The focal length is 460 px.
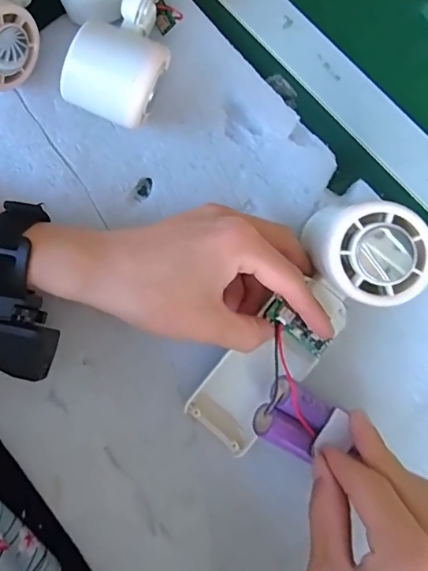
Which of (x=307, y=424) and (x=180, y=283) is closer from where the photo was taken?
(x=180, y=283)

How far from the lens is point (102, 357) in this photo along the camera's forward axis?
11.54 inches

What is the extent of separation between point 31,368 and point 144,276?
86mm

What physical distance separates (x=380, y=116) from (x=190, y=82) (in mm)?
139

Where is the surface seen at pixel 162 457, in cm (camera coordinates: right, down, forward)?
(-3.6, 9.5, 29.7)

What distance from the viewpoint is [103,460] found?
290mm

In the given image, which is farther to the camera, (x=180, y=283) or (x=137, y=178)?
(x=137, y=178)

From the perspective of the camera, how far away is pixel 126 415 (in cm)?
29.5

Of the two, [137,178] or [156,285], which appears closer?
[156,285]

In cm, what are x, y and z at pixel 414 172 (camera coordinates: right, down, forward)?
(13.5, -8.6, 34.9)

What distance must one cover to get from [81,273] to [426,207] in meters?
0.249

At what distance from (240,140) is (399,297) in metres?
0.134

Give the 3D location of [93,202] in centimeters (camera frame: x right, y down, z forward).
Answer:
(-8.1, -5.7, 28.7)

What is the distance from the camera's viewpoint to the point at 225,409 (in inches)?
11.92

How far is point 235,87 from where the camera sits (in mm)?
313

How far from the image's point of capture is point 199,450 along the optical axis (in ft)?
0.990

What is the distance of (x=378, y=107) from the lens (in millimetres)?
341

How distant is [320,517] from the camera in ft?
0.848

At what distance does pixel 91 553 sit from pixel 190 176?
22.8 centimetres

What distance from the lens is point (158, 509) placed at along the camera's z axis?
0.969 ft

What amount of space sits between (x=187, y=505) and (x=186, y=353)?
82mm
